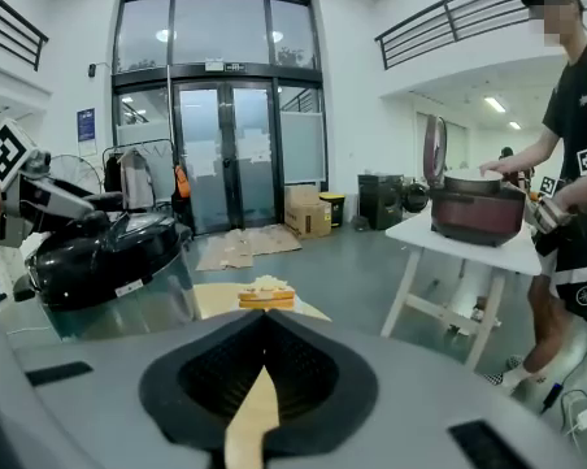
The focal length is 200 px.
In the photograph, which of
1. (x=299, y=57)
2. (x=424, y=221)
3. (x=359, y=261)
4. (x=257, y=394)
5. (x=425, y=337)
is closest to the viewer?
(x=257, y=394)

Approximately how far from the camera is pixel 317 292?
1.656 m

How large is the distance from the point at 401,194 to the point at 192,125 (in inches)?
137.33

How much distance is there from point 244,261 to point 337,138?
8.284 ft

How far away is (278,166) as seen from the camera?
10.269 feet

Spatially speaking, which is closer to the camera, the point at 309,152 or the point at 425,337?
the point at 425,337

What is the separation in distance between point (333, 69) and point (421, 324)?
12.266 ft

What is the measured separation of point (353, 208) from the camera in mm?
3374

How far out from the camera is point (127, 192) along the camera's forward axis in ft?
6.259

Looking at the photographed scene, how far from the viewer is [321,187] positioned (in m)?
3.695

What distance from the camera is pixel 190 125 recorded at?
95.17 inches

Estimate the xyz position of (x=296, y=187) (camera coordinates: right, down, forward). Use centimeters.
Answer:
(5.7, -72.5, 298.8)

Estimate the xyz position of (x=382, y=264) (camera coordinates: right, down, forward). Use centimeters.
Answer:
(95.9, 33.0, 206.1)

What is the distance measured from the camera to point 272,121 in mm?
2881

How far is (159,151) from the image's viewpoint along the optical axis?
2.290 meters

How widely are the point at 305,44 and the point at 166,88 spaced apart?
263.4 cm

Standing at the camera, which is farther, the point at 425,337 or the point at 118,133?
the point at 118,133

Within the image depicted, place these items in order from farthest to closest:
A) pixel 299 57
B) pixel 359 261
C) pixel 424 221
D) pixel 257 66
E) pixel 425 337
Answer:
pixel 299 57
pixel 257 66
pixel 359 261
pixel 425 337
pixel 424 221

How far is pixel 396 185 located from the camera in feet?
9.583

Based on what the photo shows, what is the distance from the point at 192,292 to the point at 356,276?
1780 millimetres

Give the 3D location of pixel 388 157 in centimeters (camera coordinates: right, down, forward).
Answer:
(200.6, -153.6, 371.7)

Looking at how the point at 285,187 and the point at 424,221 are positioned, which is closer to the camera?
the point at 424,221

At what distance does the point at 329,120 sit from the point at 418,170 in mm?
2690
